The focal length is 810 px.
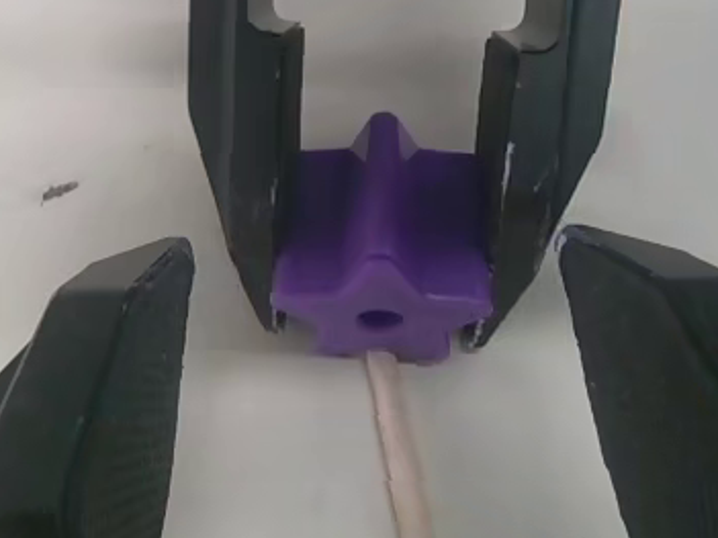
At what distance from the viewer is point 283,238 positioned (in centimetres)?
11.8

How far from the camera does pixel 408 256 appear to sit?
0.373 ft

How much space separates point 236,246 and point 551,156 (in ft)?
0.15

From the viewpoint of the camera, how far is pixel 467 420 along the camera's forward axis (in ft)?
0.43

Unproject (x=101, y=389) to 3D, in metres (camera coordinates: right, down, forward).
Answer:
(-0.021, 0.010, 0.064)

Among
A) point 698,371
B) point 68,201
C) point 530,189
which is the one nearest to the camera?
point 698,371

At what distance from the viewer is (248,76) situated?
105mm

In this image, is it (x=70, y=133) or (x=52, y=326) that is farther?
(x=70, y=133)

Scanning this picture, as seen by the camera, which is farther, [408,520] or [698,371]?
[408,520]

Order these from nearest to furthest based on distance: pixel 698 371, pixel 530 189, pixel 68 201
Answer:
pixel 698 371 < pixel 530 189 < pixel 68 201

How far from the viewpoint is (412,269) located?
0.374 feet

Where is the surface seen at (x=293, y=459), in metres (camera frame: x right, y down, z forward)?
(-0.010, 0.029, 0.126)

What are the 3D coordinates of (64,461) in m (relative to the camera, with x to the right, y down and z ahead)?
(-0.022, 0.014, 0.059)

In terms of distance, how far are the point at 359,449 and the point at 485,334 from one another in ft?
0.09

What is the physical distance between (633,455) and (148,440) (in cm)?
4.7

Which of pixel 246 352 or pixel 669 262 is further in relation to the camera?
pixel 246 352

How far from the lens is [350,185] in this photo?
121 millimetres

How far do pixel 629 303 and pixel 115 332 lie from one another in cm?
5.0

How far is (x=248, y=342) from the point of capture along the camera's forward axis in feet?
0.44

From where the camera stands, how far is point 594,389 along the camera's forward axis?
9.3 cm

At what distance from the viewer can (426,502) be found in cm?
12.4

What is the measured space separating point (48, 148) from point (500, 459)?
101 mm

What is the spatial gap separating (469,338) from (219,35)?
2.42 inches
